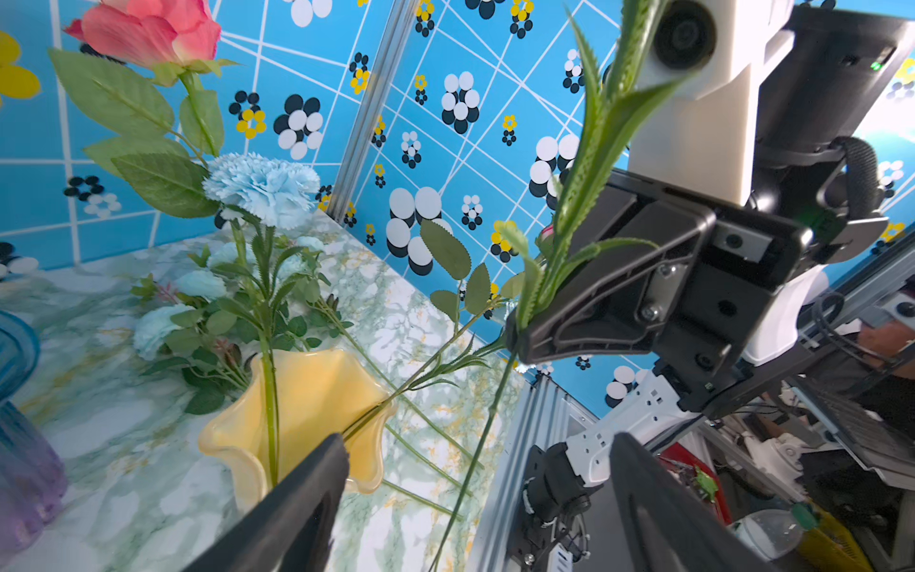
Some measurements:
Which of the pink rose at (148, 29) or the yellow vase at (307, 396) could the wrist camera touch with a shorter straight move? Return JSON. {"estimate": "the pink rose"}
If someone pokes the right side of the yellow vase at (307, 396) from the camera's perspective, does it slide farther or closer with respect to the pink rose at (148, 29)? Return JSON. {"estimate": "closer"}
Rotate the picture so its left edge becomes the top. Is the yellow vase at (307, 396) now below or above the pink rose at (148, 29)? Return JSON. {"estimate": "below"}
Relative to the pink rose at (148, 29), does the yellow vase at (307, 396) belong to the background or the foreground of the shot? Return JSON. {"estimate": "the background"}
